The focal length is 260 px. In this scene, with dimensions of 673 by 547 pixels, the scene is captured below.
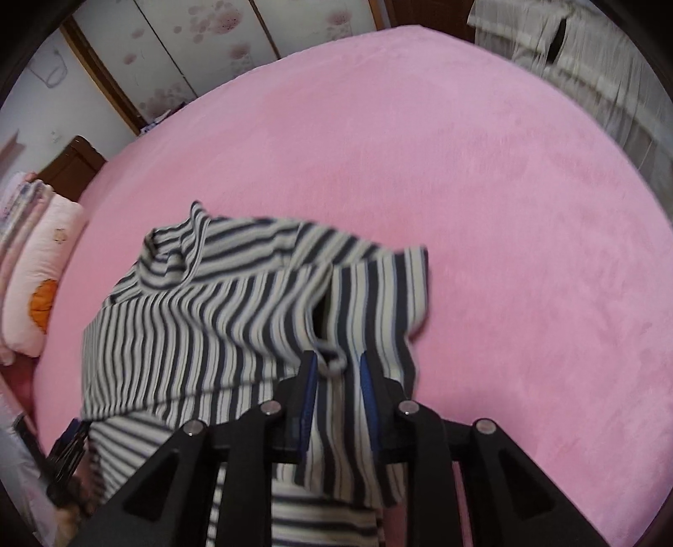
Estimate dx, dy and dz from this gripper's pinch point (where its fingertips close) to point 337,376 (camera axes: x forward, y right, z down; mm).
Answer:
(14, -1, 13)

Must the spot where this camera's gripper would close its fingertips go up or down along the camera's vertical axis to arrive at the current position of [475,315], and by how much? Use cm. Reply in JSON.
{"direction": "up", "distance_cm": 2.1}

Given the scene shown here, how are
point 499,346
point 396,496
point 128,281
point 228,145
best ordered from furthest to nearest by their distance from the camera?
point 228,145
point 128,281
point 499,346
point 396,496

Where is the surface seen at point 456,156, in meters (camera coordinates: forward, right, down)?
(0.203, 0.113, -0.129)

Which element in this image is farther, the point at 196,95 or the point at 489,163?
the point at 196,95

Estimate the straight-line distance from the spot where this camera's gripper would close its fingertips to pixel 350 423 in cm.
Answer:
3.9

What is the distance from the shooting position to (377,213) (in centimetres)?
19.9

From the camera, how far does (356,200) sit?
213 mm

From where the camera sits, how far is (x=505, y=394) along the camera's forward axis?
0.119 m

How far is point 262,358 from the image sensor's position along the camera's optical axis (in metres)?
0.164

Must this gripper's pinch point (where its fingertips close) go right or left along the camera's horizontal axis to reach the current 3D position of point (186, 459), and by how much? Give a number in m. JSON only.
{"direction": "left", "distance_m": 0.042}

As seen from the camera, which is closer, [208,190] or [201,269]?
[201,269]

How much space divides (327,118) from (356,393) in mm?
346

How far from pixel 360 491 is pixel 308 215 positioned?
21.6cm

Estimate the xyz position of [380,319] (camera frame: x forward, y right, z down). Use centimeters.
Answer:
(15.0, 2.5, 1.7)

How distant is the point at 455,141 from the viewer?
21.3 centimetres

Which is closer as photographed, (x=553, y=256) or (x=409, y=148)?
(x=553, y=256)

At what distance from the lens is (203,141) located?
1.454ft

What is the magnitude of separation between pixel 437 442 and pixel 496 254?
144 mm

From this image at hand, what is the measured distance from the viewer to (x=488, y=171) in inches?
7.29

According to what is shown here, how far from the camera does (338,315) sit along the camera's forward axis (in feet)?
0.521

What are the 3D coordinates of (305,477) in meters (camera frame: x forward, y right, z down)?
(0.124, -0.019, 0.112)

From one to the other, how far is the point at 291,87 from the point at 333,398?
625 mm

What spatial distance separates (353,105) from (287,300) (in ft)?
1.033

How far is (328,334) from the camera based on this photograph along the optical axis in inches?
6.09

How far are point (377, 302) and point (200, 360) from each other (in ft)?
0.470

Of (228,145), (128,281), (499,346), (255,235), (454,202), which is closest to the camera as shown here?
(499,346)
